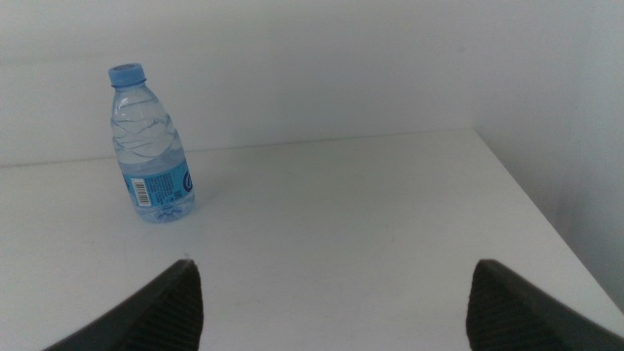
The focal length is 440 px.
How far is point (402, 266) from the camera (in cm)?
37.9
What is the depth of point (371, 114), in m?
0.62
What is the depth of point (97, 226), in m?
0.49
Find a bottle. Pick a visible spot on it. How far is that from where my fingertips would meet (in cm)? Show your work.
Where the fingertips would meet: at (332, 296), depth ≈ 11.9 cm
Bottle: at (146, 137), depth ≈ 43.9 cm
Ahead = object depth - fingertip depth = 43.9 - 11.9 = 32.0 cm
Right of the fingertips ≈ -16.5 cm
Down from the fingertips ≈ -7.2 cm
Distance = sqrt(ahead^2 + right^2 + down^2) = sqrt(32.0^2 + (-16.5)^2 + (-7.2)^2) = 36.7 cm
